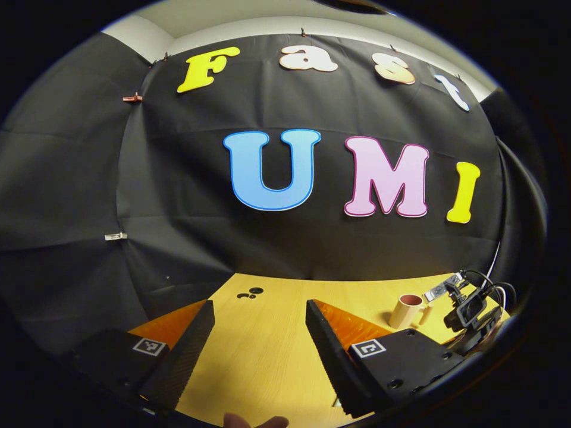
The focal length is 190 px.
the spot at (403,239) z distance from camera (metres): 0.663
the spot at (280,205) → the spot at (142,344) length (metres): 0.618
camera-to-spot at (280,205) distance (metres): 0.658
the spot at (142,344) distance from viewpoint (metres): 0.052
